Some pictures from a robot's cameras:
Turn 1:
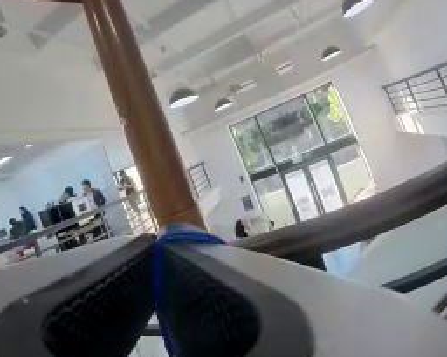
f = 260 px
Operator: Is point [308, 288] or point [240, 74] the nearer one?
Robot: point [308, 288]
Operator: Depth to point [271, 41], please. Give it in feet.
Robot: 18.1 ft
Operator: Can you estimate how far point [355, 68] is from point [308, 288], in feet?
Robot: 23.0 ft
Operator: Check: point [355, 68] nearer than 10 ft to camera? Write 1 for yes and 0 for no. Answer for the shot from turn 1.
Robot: 0
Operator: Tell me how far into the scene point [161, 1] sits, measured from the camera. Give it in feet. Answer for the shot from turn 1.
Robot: 11.0 ft
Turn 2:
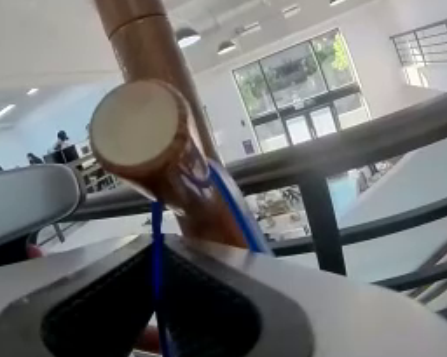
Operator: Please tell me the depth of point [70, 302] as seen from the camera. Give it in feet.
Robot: 0.2 ft
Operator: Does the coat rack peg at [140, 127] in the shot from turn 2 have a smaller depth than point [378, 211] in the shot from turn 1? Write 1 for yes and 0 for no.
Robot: 1
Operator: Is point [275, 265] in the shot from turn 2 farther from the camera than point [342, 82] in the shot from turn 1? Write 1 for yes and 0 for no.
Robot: 0
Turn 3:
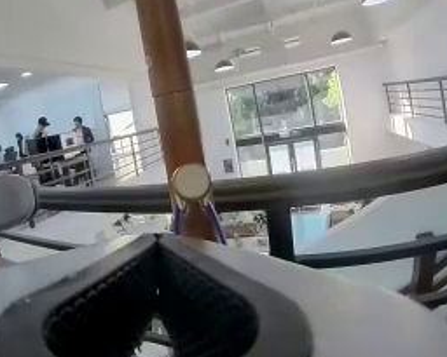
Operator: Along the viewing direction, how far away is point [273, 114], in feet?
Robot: 20.6 ft
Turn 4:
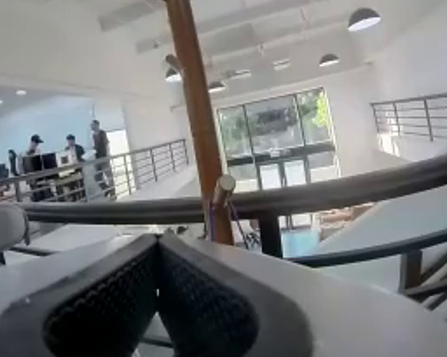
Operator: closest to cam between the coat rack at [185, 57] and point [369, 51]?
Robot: the coat rack at [185, 57]
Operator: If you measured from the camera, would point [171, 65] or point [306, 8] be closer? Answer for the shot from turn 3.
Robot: point [171, 65]
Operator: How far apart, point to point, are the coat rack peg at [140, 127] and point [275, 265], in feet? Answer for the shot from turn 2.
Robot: 0.2 ft
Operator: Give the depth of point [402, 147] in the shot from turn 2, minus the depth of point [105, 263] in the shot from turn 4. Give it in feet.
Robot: 1.4 ft
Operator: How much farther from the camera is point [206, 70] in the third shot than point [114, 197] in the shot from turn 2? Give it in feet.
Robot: 17.1 ft
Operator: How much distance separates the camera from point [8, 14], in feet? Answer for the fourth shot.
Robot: 8.2 ft
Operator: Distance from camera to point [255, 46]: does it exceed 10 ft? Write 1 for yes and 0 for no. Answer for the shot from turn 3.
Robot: 1
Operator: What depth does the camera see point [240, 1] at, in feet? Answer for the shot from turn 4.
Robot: 13.8 ft
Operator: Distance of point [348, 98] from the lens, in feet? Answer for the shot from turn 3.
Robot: 19.4 ft
